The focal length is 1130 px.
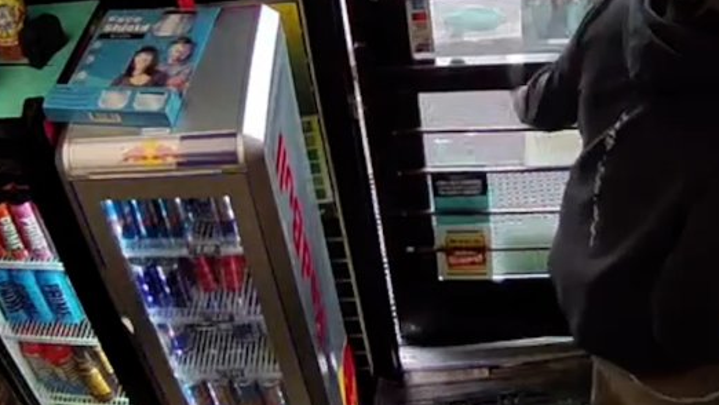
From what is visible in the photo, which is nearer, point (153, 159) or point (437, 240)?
point (153, 159)

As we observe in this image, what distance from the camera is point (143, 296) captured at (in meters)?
2.41

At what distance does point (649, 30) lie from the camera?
5.84 ft

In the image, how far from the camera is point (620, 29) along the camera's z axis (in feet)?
6.49

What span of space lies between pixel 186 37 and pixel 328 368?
860 mm

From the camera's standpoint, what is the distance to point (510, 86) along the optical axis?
2650 millimetres

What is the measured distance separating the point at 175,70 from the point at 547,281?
1.41 metres

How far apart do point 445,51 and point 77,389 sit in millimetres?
1286

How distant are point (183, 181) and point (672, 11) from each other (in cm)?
92

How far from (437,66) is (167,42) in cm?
68

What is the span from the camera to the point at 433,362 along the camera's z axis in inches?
132

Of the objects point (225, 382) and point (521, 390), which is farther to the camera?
point (521, 390)

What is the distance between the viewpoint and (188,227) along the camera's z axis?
2349 millimetres

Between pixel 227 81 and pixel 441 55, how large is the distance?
0.66m

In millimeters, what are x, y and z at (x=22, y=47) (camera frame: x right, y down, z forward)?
(-672, -310, 2292)

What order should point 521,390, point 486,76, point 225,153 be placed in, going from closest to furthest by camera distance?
point 225,153 → point 486,76 → point 521,390

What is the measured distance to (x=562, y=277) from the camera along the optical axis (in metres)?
2.26

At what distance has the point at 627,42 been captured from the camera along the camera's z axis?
6.10 ft

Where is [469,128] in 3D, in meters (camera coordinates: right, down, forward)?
(0.27, -0.18, 2.77)

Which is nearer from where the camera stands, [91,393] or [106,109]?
[106,109]

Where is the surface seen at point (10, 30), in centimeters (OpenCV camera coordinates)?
(-69, -34, 227)

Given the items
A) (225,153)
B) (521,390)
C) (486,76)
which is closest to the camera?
(225,153)

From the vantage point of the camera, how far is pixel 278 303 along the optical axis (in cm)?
234
